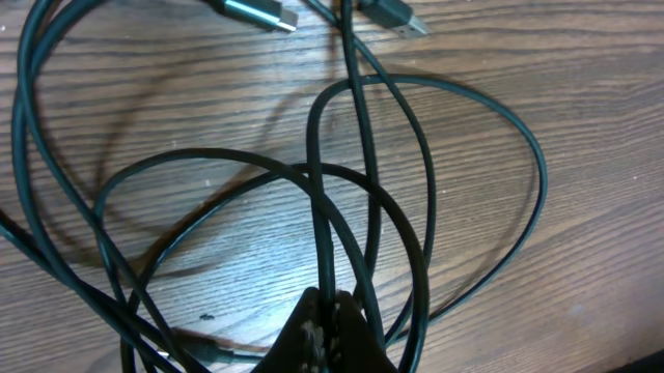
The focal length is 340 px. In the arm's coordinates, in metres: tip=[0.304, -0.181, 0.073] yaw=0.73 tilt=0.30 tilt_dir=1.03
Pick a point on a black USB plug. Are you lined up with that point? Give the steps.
Black USB plug: pixel (399, 21)
Where the gripper would land: (285, 196)
Error right in the image ≈ 0.049 m
Error up in the image ≈ 0.080 m
Image right, in the arm's axes = (cos(yaw), sin(yaw)) = (cos(0.73), sin(0.73)) = (0.745, 0.667)
Image up, in the arm's axes = (-sin(yaw), cos(yaw)) = (-0.667, 0.745)
Move = error right · image right + error up · image up = 0.049 · (0.745, 0.667) + 0.080 · (-0.667, 0.745) = (-0.017, 0.092) m
Target = tip + move = (0.304, -0.181) + (-0.017, 0.092) = (0.287, -0.089) m
Distance to move = √((-0.017)² + 0.092²) = 0.094 m
Lined up (within 0.02 m)? 0.094 ≥ 0.02, so no
